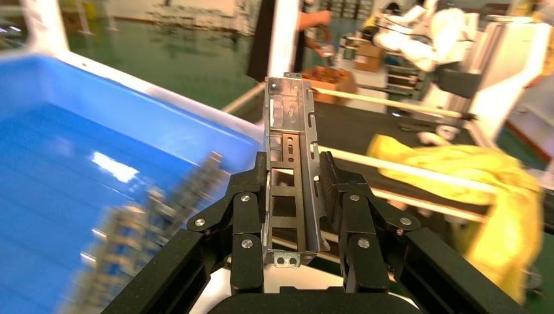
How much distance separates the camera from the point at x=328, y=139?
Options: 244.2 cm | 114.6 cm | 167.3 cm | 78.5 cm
114.6 cm
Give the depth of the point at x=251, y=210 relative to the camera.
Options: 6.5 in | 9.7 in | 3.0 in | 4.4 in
4.4 in
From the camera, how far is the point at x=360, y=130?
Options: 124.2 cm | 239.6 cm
124.2 cm
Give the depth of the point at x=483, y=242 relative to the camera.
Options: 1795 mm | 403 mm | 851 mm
851 mm
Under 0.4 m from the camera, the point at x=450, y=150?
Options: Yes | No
No
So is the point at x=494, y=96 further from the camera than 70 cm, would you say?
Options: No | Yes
Yes
